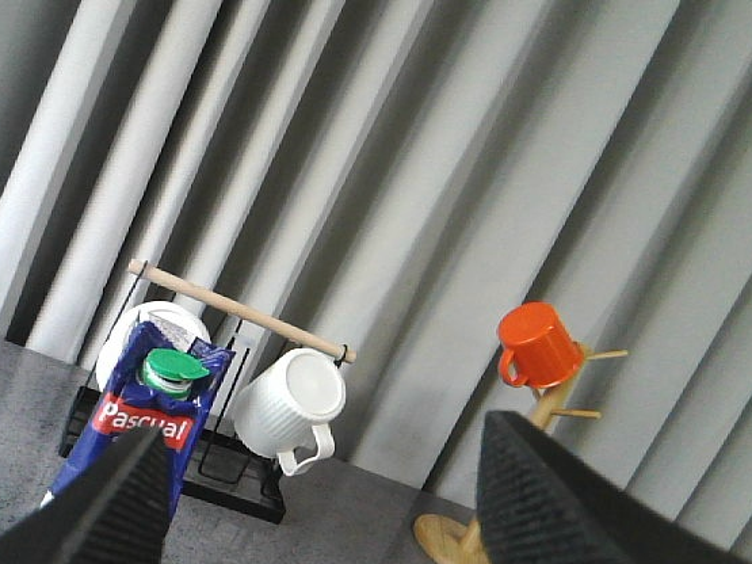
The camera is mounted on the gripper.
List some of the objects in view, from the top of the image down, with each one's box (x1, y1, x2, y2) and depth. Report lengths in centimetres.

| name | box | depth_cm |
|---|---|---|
| black wire dish rack | [58, 260, 355, 523] | 68.8 |
| white mug | [95, 301, 211, 389] | 41.2 |
| orange mug | [497, 302, 584, 389] | 70.9 |
| white mug | [230, 348, 346, 476] | 59.7 |

